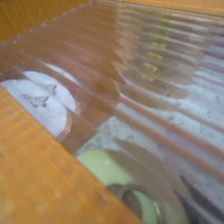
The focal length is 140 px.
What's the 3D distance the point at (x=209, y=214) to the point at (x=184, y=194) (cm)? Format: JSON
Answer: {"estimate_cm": 1.3}
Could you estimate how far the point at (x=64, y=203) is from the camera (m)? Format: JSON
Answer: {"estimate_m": 0.049}
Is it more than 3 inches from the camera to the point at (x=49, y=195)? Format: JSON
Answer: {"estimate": false}
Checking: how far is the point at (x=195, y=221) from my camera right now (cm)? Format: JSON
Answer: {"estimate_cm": 6.3}
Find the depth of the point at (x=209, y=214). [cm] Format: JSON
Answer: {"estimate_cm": 6.8}
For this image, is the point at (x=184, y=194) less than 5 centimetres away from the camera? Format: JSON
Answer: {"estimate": false}
